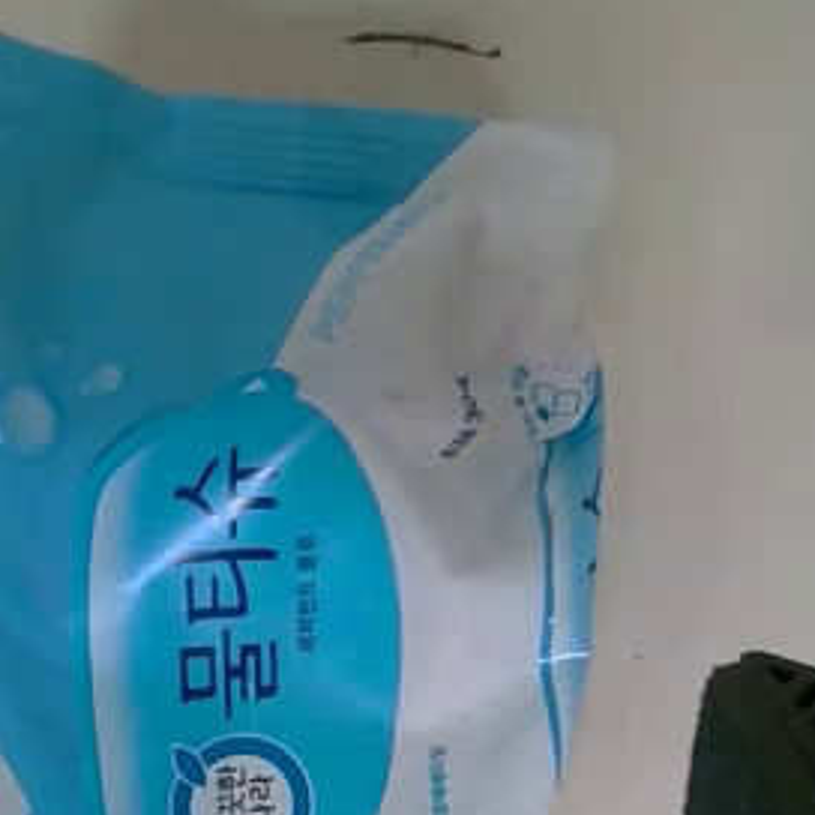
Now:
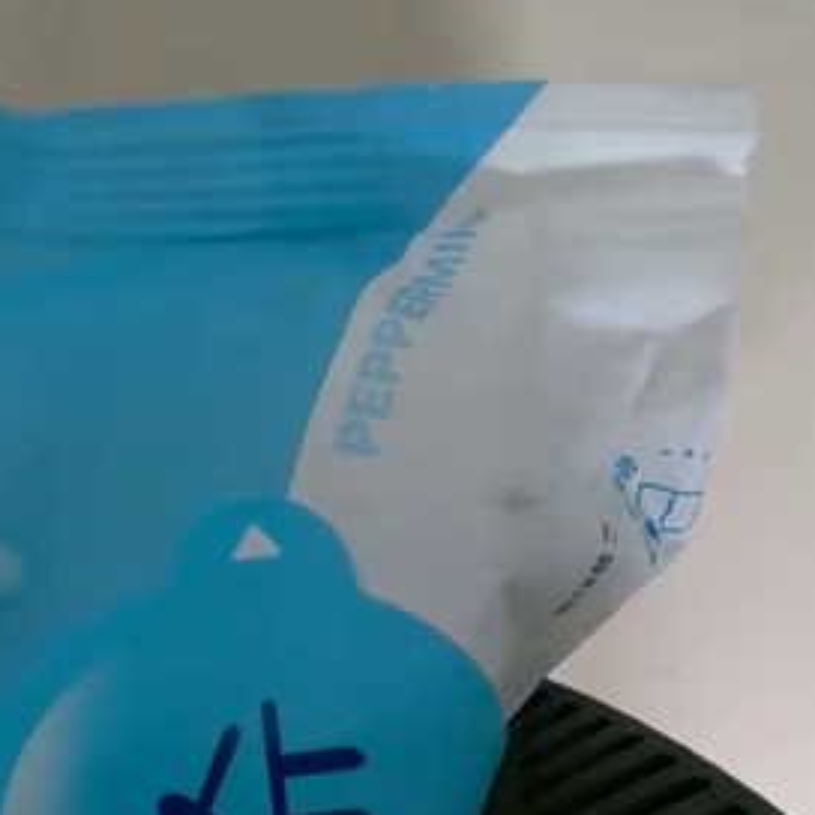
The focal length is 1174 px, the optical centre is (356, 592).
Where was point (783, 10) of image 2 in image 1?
[787, 289]
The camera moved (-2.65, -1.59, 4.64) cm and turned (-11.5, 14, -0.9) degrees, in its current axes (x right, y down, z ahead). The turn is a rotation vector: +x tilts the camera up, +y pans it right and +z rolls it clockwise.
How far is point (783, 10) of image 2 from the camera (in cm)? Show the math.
In image 1: (787, 289)
Lens distortion: small
Corrected for the turn = (787, 289) rotated by (11.5, -14, 0.9) degrees = (508, 51)
Parallax in x = 508 - 783 = -275 px
Pixels from centre = 508 - 356 = 152 px
Depth = (focal length * move right - pixels from centre * move ahead) / parallax = (1174 * (-2.65) - 152 * 4.64) / (-275) = (-3111.1 - 705.28) / (-275) = -3816.38 / (-275) = 13.9 cm
